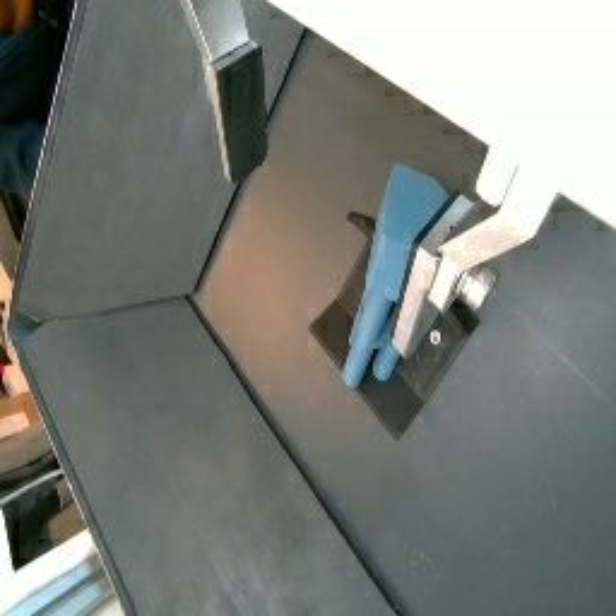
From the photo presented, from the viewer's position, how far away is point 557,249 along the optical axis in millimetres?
305

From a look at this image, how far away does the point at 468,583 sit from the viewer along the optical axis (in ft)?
1.161

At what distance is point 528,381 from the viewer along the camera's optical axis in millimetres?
320

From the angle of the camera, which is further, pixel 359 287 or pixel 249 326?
pixel 249 326

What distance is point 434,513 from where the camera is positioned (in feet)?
1.206

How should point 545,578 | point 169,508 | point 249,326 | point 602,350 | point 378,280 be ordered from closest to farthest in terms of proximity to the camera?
point 378,280 → point 602,350 → point 545,578 → point 169,508 → point 249,326

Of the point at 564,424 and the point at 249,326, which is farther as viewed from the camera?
the point at 249,326

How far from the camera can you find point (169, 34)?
1.310ft

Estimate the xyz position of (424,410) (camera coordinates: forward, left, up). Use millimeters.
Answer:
(368, -121, -75)

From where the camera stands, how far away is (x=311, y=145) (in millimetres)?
417

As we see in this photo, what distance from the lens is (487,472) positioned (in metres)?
0.341

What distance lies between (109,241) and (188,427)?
20.6 centimetres

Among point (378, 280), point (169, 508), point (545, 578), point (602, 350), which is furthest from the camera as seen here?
point (169, 508)

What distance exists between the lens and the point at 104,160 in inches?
17.47

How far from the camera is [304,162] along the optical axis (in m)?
0.423

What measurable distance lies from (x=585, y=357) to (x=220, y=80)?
31.8 cm

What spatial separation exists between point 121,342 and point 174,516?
0.624 feet

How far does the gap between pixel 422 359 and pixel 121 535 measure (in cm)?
35.3

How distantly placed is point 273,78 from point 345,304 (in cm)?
20.8

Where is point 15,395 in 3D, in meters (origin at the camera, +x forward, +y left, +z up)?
(2.226, 1.708, -0.395)

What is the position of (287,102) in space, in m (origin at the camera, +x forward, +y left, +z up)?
(0.430, 0.015, 0.177)

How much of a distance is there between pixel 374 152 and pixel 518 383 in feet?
0.693

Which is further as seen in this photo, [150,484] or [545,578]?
[150,484]
